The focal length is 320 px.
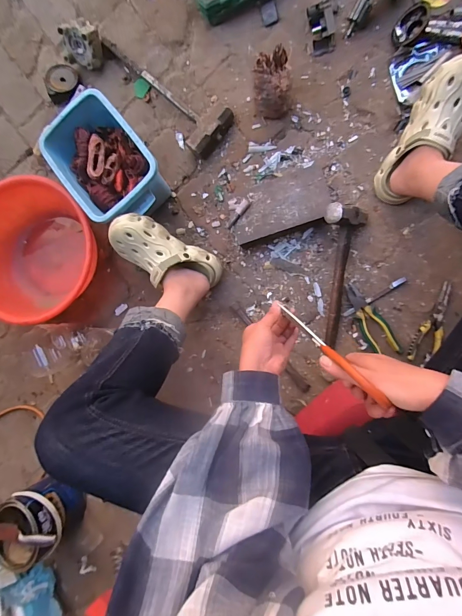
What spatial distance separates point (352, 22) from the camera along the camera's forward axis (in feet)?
2.288

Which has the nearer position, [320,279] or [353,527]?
[353,527]

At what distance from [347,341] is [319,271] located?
0.587ft

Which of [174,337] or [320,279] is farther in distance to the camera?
[320,279]

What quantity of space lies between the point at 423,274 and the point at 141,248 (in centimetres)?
62.1

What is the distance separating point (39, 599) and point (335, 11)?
5.310 ft

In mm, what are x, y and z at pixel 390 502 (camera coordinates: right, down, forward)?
(172, 211, 349)

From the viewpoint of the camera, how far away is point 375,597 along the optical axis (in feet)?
0.711

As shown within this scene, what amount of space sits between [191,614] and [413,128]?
2.560ft

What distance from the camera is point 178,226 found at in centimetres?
82.7

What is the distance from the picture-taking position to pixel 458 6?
0.658m

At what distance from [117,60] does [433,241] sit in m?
0.905

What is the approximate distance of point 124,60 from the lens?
2.718ft

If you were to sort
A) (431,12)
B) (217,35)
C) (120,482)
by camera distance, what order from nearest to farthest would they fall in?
(120,482) < (431,12) < (217,35)

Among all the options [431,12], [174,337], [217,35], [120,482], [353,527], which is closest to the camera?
[353,527]

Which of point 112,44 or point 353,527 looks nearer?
point 353,527

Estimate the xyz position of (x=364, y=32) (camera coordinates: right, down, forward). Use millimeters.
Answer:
(293, -603, 706)

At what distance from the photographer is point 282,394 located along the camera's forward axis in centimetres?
77.7

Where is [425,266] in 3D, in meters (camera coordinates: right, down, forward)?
(0.427, -0.091, 0.709)

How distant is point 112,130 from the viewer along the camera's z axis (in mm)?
773

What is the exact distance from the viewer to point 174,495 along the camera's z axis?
0.386 m

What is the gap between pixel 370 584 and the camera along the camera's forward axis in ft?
0.736

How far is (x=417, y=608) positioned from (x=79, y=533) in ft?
3.219
